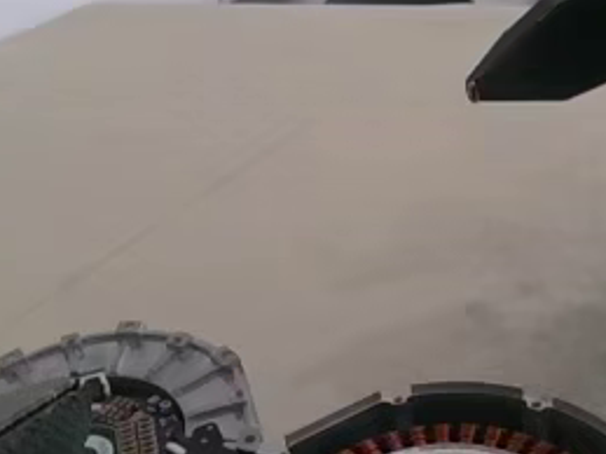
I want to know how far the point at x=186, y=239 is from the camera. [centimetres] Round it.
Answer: About 40 cm
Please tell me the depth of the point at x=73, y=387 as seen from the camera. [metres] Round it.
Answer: About 0.10 m
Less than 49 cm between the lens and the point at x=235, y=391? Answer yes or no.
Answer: Yes
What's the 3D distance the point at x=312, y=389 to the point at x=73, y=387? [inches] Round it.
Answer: About 7 in
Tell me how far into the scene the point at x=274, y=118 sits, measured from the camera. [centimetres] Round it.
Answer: About 53 cm
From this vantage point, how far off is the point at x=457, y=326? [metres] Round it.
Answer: About 0.30 m
